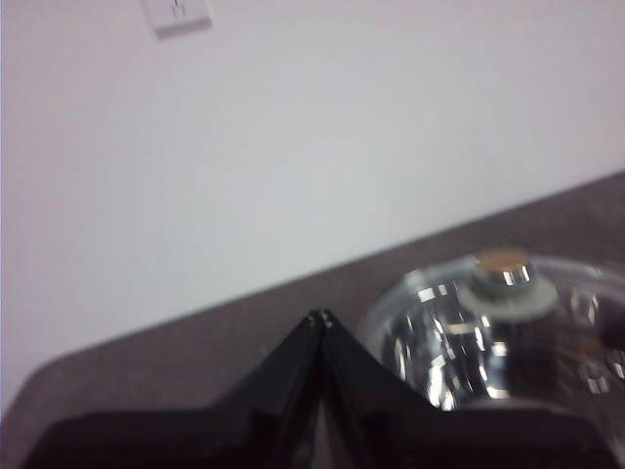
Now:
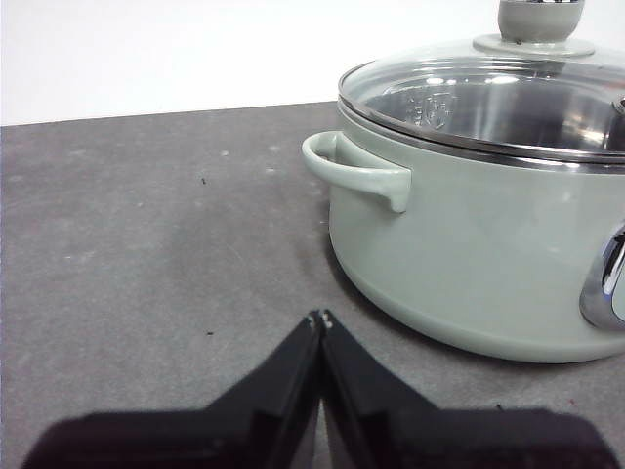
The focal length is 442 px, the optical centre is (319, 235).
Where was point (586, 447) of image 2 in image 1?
on the gripper
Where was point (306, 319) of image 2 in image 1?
on the gripper
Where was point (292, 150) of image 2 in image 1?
hidden
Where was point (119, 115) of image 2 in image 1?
[167, 320]
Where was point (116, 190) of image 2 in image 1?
hidden
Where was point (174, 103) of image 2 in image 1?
[212, 297]
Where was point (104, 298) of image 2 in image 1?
out of view
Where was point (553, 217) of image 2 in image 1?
out of view
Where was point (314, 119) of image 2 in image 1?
[336, 290]
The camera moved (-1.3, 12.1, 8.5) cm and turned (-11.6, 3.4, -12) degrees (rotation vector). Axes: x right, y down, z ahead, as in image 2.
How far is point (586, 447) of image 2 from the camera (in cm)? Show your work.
Same point in image 1: it moves with the camera, so can't triangulate
Estimated depth ≈ 5.2 cm
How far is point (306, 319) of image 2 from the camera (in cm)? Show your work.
Same point in image 1: it moves with the camera, so can't triangulate
Estimated depth ≈ 12.4 cm
